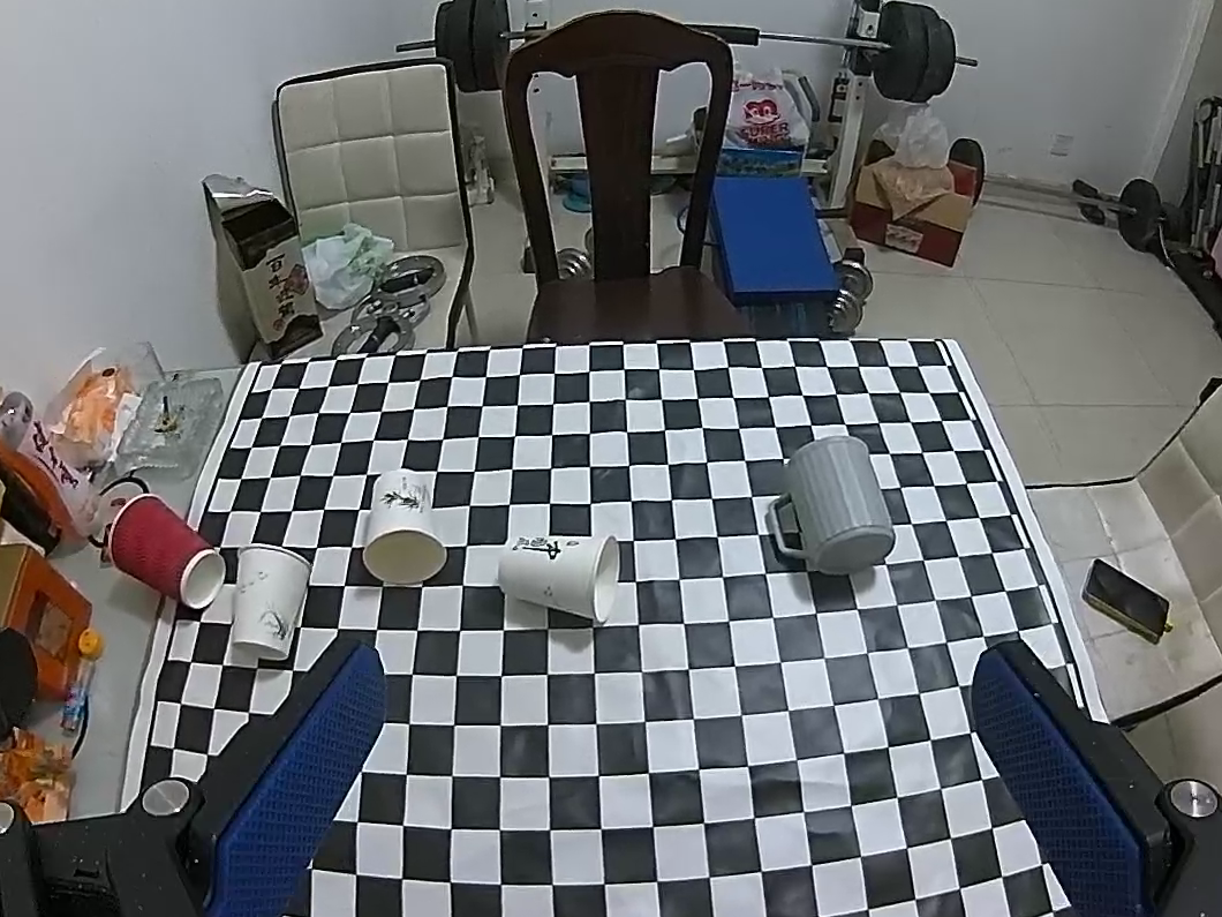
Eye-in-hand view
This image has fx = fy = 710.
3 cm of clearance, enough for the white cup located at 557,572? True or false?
false
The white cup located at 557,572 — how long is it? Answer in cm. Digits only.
9.7
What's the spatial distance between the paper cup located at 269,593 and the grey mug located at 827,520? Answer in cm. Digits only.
46.0
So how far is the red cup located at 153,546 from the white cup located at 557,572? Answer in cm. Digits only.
37.4
